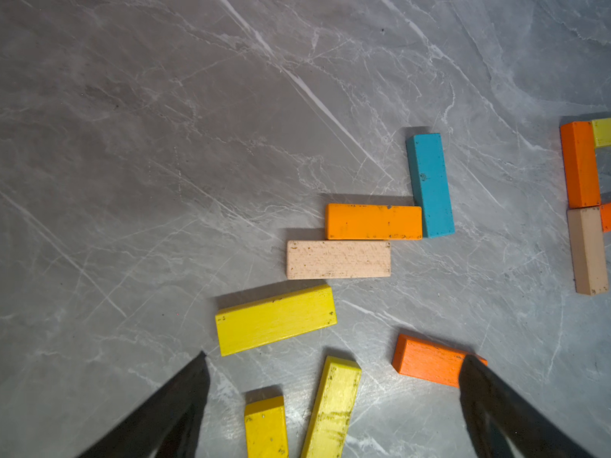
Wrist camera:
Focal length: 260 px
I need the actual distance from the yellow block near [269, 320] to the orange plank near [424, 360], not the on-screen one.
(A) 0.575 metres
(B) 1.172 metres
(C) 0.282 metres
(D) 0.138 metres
(D) 0.138 metres

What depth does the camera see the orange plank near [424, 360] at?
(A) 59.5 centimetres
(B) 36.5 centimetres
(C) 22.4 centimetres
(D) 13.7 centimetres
(C) 22.4 centimetres

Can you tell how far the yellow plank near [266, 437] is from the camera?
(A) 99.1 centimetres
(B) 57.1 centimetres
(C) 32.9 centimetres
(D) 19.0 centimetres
(D) 19.0 centimetres

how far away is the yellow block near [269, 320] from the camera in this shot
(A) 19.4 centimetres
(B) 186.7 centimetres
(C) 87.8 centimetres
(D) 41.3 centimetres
(A) 19.4 centimetres

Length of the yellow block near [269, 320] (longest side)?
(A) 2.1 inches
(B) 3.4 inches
(B) 3.4 inches

